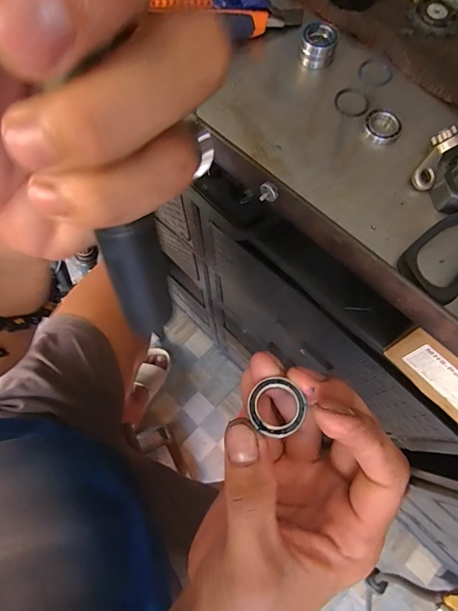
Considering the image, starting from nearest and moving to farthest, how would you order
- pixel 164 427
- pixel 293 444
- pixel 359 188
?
1. pixel 293 444
2. pixel 359 188
3. pixel 164 427

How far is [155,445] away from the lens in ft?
3.194

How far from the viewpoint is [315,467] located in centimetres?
19.4

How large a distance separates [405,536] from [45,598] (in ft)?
3.260

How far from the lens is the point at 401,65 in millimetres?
258

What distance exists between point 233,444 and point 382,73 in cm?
26.8

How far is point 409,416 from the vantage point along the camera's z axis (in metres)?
0.357

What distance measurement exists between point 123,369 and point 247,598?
0.596 metres

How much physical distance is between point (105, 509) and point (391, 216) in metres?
0.392

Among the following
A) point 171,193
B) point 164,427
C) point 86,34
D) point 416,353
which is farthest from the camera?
point 164,427

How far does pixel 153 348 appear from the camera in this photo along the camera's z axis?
3.549 feet

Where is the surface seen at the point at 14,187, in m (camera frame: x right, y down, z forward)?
(-0.066, -0.036, 0.111)

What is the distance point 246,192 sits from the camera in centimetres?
32.0

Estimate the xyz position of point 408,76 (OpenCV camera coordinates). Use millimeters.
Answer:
(127, -162, 256)

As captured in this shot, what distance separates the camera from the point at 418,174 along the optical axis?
0.738ft

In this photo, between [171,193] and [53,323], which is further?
[53,323]

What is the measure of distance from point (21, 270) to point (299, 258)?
9.41 inches

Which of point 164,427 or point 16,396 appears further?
point 164,427

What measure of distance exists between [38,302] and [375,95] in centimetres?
26.0

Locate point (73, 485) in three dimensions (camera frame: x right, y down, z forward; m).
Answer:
(-0.145, 0.167, 0.335)

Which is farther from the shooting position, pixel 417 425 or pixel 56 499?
pixel 417 425

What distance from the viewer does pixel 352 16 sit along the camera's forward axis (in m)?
0.270

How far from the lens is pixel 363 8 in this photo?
0.272 m
